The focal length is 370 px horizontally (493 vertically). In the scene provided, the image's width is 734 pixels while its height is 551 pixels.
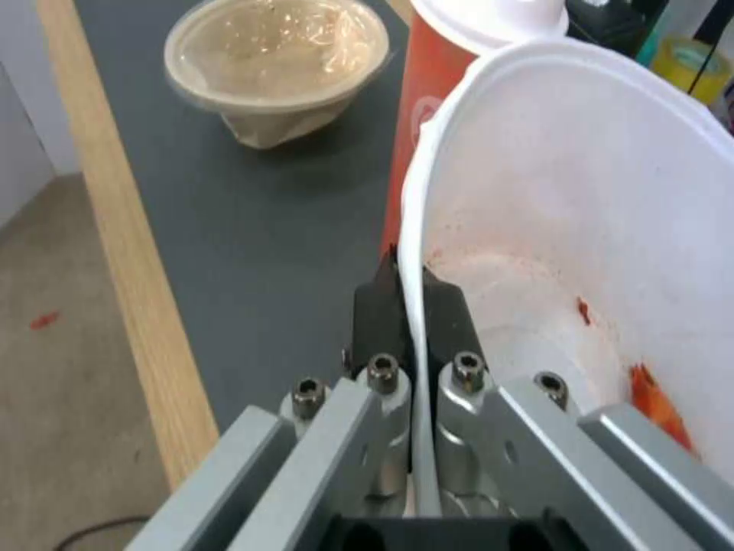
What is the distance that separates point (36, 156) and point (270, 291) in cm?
144.7

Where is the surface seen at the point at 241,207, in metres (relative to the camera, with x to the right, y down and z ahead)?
(-0.125, -0.049, 0.363)

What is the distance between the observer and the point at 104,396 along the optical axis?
100.4 centimetres

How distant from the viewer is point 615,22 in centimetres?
47.1

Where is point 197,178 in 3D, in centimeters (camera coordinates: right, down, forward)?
(-17.2, -7.1, 37.1)

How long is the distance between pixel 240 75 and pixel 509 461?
1.308ft

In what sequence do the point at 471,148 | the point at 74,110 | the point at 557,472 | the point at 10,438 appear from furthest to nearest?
the point at 10,438, the point at 74,110, the point at 471,148, the point at 557,472

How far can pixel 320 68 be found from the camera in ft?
1.398

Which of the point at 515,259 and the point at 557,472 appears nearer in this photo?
the point at 557,472

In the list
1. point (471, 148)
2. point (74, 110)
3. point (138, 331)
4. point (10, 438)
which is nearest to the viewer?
point (471, 148)

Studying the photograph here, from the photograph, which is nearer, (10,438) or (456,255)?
(456,255)

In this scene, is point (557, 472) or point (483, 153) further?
point (483, 153)

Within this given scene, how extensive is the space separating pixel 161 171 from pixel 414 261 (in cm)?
34.4

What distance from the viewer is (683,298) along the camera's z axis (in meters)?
0.180

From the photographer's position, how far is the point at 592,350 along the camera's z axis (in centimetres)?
20.4

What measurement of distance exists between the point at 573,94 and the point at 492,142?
38 millimetres

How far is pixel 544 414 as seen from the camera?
7.4 centimetres

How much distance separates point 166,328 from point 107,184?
0.453 feet

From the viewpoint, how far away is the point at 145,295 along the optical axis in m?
0.305

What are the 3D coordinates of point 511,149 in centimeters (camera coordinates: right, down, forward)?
(6.7, -4.4, 17.6)

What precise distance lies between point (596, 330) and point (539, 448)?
0.163 meters

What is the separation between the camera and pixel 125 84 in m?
0.414

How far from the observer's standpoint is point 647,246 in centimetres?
18.5
